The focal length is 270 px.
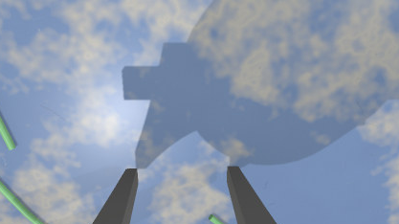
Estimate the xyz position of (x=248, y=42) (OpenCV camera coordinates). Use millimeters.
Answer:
(22, -32, 123)

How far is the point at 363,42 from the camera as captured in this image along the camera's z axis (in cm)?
12.5

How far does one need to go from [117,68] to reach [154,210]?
0.082 meters

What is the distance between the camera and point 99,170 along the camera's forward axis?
0.144 meters

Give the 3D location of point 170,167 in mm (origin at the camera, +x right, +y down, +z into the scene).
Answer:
(-15, 29, 145)

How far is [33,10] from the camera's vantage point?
0.369 feet

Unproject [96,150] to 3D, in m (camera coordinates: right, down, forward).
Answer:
(-0.054, 0.020, 0.140)

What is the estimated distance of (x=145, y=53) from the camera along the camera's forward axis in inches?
4.81

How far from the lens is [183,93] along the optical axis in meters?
0.130

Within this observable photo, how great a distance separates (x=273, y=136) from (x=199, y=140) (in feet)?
0.124

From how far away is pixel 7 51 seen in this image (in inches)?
4.67

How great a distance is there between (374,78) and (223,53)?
7.4cm

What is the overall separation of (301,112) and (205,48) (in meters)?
0.058

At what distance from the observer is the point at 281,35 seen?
12.2 centimetres

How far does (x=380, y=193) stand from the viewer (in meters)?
0.157

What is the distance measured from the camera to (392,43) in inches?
4.97
